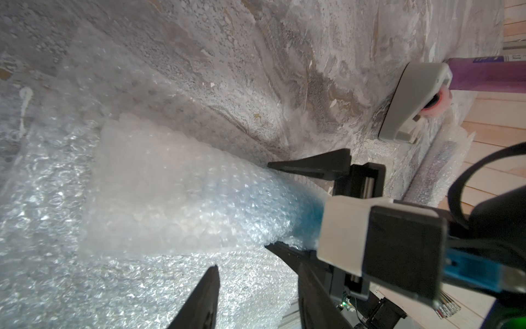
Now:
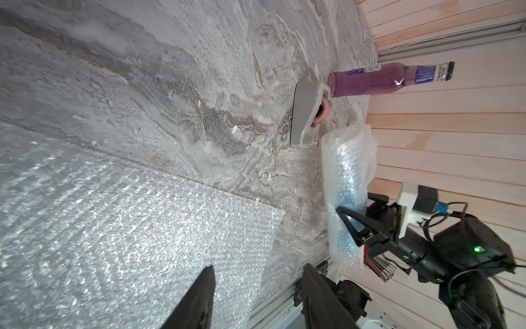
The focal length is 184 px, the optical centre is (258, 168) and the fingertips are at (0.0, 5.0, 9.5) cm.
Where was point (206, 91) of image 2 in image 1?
[321, 51]
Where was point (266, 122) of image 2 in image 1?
[364, 102]
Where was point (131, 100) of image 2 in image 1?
[253, 44]
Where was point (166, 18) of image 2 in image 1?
out of view
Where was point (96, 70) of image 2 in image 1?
[232, 1]
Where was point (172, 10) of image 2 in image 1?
out of view
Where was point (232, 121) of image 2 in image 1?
[333, 93]
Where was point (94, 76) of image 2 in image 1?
[228, 8]
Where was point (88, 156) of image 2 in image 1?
[203, 100]
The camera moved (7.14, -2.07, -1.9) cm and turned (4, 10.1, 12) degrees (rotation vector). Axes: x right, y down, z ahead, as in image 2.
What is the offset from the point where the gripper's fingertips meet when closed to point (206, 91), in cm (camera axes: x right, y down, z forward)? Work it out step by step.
Same point in image 1: (321, 51)
Lens distortion: small
Corrected for the turn = (321, 51) rotated by (-4, -10.1, -12) degrees = (263, 65)
Shift in x = 263 - 206 = 57 px
Pixels from centre = 263 - 258 = 5 px
Depth = (focal length * move right - pixels from centre * move ahead) / shift = (184 * 7.14 - 5 * (-1.9)) / 57 = (1313.76 - (-9.5)) / 57 = 1323.26 / 57 = 23.2 cm
Right of the camera ≈ -6.5 cm
Down from the camera ≈ -9.0 cm
From the fingertips = (right, down, depth) - fingertips = (-6.5, -9.0, 23.2) - (0.0, 5.0, 9.5) = (-6.5, -14.0, 13.7) cm
Would the fingertips close on that exact spot? no
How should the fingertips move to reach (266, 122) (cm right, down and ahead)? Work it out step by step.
Same point in image 1: (364, 102)
Lens distortion: small
Corrected for the turn = (364, 102) rotated by (-4, -10.1, -12) degrees = (310, 105)
Shift in x = 310 - 266 = 44 px
Pixels from centre = 310 - 258 = 52 px
Depth = (focal length * move right - pixels from centre * move ahead) / shift = (184 * 7.14 - 52 * (-1.9)) / 44 = (1313.76 - (-98.8)) / 44 = 1412.56 / 44 = 32.1 cm
Right of the camera ≈ 1.4 cm
Down from the camera ≈ -7.5 cm
From the fingertips = (right, down, depth) - fingertips = (1.4, -7.5, 32.1) - (0.0, 5.0, 9.5) = (1.4, -12.5, 22.6) cm
Would the fingertips close on that exact spot? no
